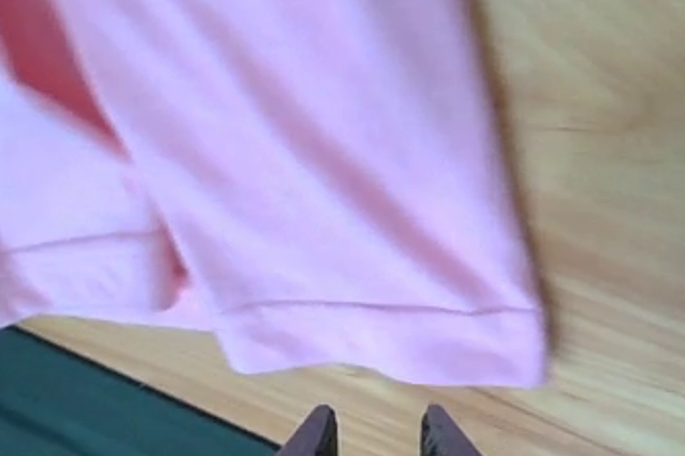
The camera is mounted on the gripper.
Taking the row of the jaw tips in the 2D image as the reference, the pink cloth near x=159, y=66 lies above it.
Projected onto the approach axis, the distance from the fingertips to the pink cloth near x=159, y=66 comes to 9.7 centimeters.
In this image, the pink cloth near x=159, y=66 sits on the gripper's left.
